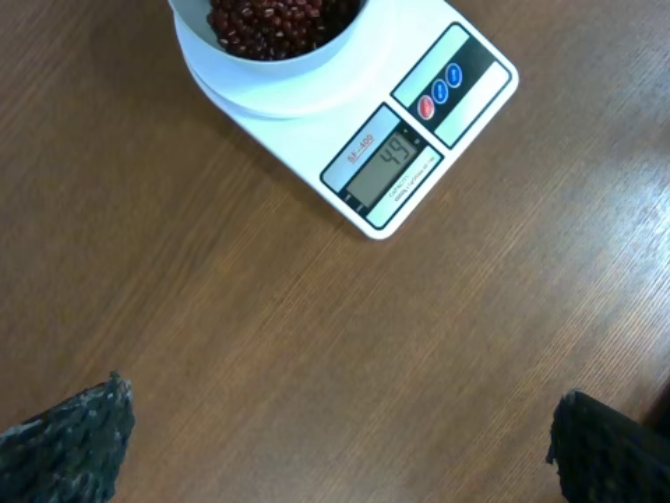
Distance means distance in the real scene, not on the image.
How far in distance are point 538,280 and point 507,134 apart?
10.5 centimetres

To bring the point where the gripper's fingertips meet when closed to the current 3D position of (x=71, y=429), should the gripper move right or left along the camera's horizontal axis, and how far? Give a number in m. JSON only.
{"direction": "left", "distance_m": 0.046}

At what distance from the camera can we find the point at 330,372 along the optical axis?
0.32 metres

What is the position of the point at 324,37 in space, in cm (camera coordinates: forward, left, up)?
(27.8, 0.6, 13.2)

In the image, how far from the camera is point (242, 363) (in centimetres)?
32.1

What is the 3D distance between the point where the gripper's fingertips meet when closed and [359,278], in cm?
22.5

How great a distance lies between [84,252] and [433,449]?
28.5 cm

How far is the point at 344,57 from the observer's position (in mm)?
288

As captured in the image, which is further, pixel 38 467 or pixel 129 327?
pixel 129 327

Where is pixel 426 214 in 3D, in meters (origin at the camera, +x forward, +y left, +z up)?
(0.319, -0.065, 0.026)

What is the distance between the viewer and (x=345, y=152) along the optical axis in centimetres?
30.2

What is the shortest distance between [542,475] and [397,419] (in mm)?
108

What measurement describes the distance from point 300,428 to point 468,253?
0.556ft

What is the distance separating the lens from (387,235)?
0.30 m

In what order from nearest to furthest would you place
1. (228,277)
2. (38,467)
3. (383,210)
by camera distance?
(38,467)
(383,210)
(228,277)

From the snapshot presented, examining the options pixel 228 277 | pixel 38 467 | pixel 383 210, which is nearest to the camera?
pixel 38 467

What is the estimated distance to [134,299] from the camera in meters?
0.33

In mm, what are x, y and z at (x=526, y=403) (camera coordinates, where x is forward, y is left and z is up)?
(310, -134, -106)

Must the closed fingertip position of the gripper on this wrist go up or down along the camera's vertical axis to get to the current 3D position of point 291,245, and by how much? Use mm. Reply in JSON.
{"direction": "up", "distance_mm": 38}

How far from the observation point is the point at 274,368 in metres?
0.32

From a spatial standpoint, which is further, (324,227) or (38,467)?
(324,227)

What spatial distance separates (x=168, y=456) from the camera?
32.1 cm

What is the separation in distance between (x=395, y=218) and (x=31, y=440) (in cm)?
25.7

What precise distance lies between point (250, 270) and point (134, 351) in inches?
3.97

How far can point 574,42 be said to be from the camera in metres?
0.32

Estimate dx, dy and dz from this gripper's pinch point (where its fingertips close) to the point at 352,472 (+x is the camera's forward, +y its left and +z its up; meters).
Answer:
(0.219, -0.010, -0.120)
